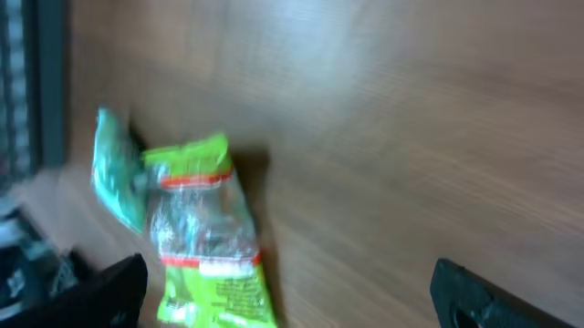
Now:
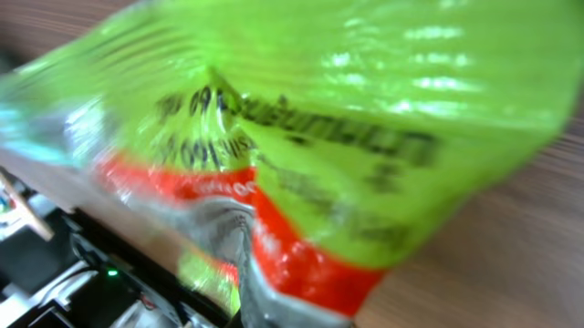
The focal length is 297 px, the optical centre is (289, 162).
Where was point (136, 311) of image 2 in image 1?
out of view
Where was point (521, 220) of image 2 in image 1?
[404, 314]
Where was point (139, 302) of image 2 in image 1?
out of view
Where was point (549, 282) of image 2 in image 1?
out of view
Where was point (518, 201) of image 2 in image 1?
[403, 302]
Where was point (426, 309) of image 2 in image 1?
out of view
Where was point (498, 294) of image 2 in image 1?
out of view
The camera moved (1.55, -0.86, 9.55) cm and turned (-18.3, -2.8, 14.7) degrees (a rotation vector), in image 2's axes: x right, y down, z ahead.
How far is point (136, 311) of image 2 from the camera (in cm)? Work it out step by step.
Same point in image 1: out of view, so can't triangulate
Estimated depth: about 36.4 cm
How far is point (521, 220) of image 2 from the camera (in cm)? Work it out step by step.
Same point in image 1: (404, 314)
Lens distortion: small
With the camera's turn undone = (404, 314) rotated by (18.3, 2.8, -14.7) degrees = (431, 178)
Shift in x = 431 - 521 = -90 px
Pixels from centre = 431 - 289 = 142 px
Depth = (focal length * move right - pixels from centre * move ahead) / shift = (297 * 1.55 - 142 * 9.55) / (-90) = (460.35 - 1356.1) / (-90) = -895.75 / (-90) = 10.0 cm
